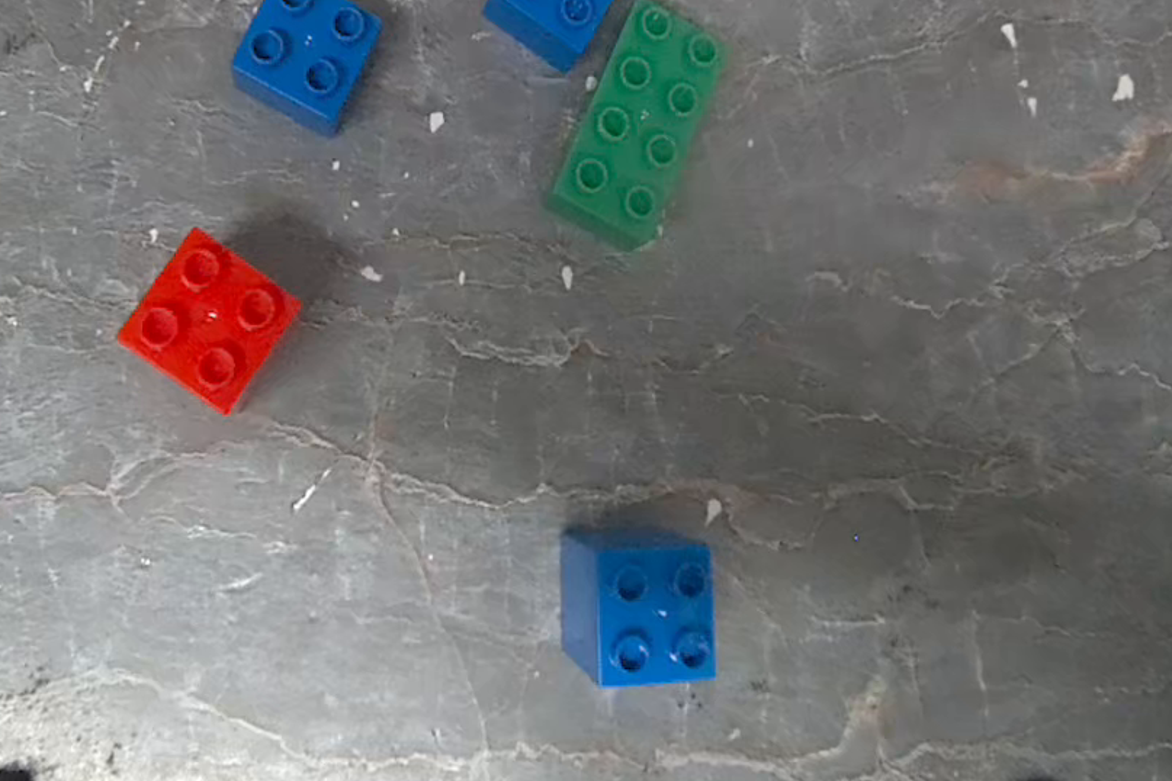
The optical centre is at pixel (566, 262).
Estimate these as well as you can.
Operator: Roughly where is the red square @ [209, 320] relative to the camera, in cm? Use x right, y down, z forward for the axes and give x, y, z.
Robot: -7.8, 1.3, 24.0
